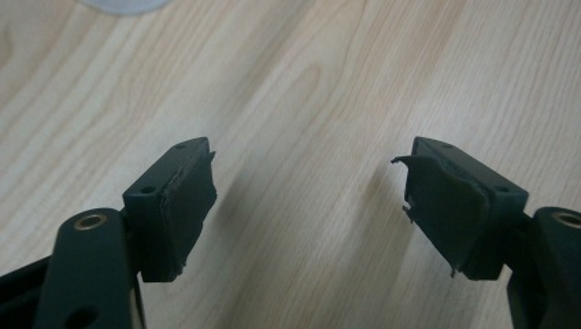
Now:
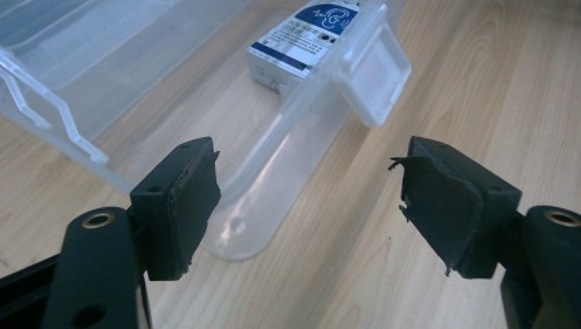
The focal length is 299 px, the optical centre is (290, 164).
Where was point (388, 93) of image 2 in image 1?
out of view
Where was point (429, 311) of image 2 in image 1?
[425, 70]
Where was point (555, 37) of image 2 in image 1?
out of view
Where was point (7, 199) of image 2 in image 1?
out of view
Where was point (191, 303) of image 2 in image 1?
[55, 74]
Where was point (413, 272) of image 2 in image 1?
[404, 22]
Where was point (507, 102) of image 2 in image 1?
out of view
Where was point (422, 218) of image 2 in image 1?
on the gripper
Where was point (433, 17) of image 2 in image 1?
out of view
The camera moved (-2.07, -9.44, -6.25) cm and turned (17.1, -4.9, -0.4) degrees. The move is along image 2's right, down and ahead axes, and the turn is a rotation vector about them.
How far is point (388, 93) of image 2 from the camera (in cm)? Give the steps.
Match in image 1: out of view, so can't triangulate
Depth by eye ≈ 21.2 cm
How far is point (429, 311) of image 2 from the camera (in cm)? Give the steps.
Match in image 1: (425, 70)
Lens distortion: small
Corrected for the turn = (425, 70) rotated by (-17.1, 4.9, 0.4) degrees = (450, 161)
Shift in y = 161 − 311 = -150 px
Pixels from centre = 161 − 164 = -3 px
Depth = (focal length × move down − pixels from centre × move ahead) / shift = (299 × (-9.44) − (-3) × (-6.25)) / (-150) = (-2822.56 − 18.75) / (-150) = -2841.31 / (-150) = 18.9 cm
